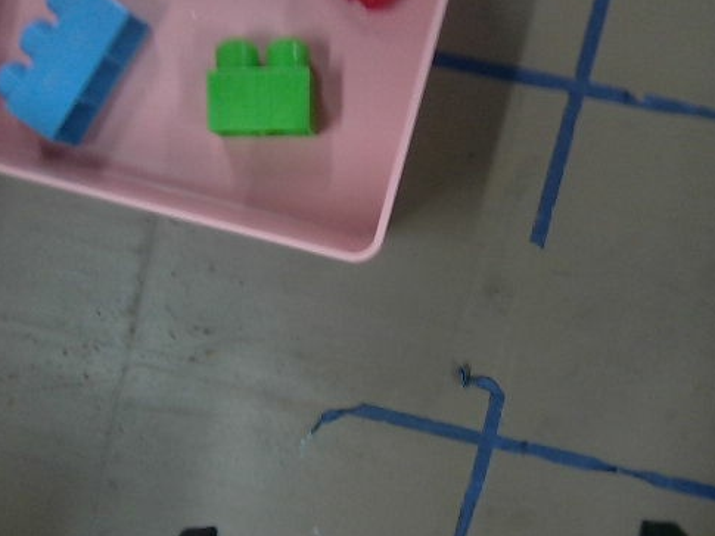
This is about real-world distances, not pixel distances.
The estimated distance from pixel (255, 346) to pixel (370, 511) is 14 centimetres.
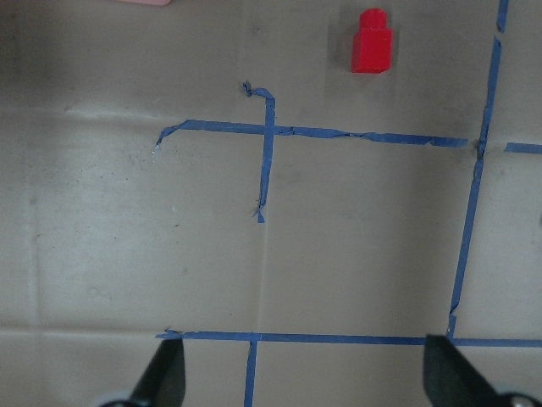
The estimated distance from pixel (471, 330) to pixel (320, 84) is 35 centimetres.
